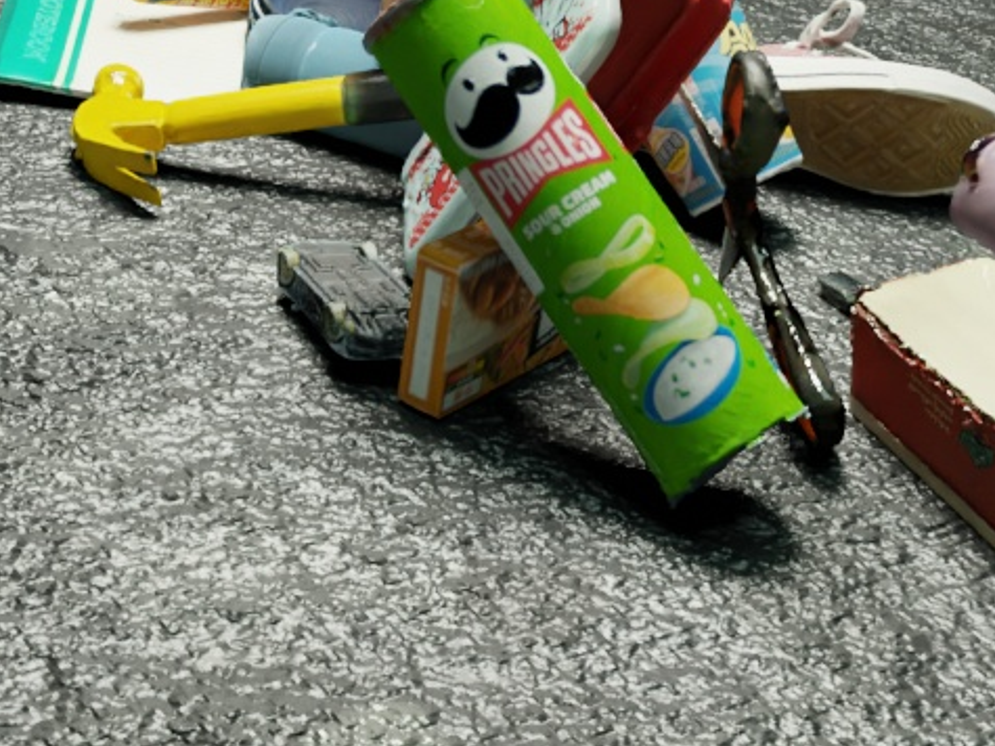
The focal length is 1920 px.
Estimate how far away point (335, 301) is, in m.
0.873
